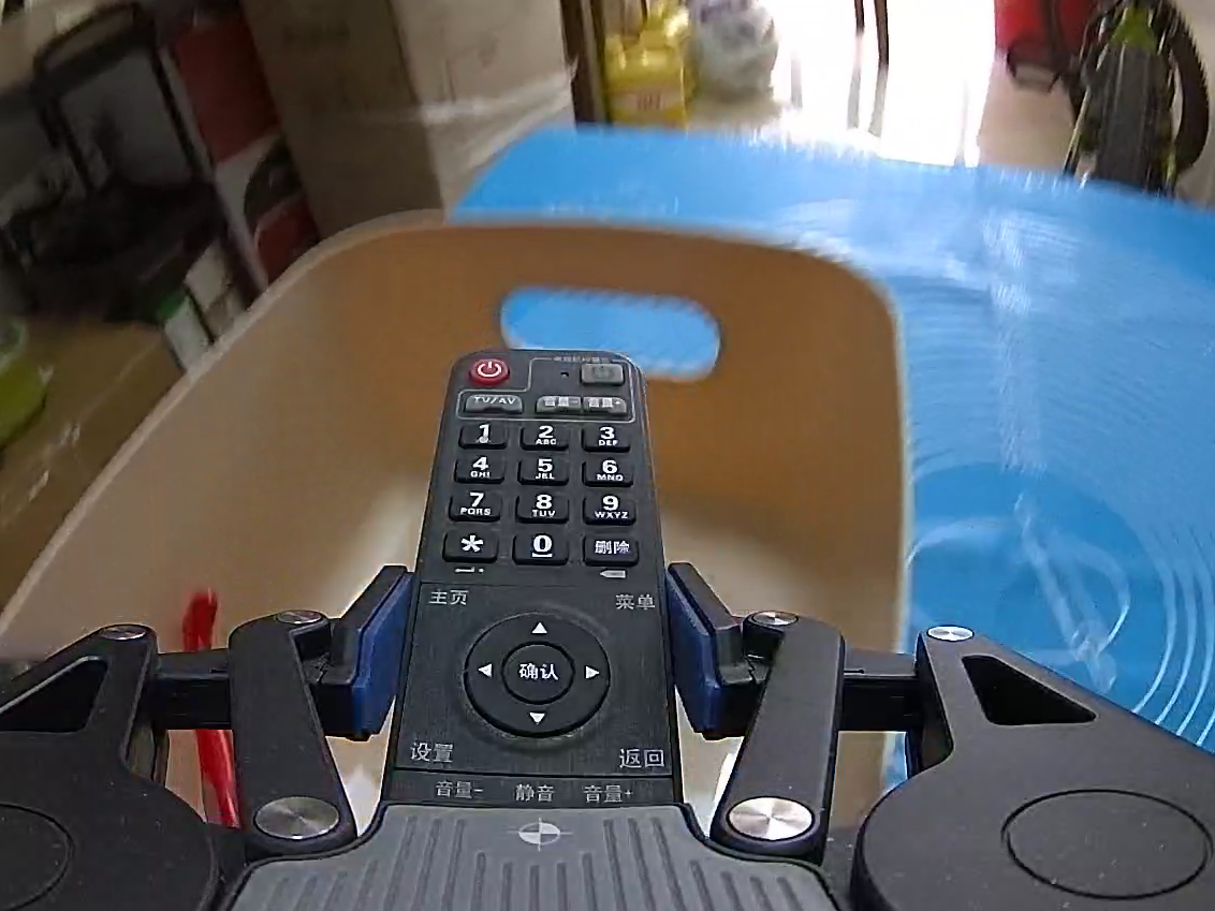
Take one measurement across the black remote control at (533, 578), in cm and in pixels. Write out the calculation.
True span ≈ 3.6 cm
Edges: (418, 575), (662, 583)
Span in the image = sqrt((662 - 418)^2 + (583 - 575)^2) = 244 px
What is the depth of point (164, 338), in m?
0.930
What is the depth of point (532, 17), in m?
1.059
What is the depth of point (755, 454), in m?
0.283
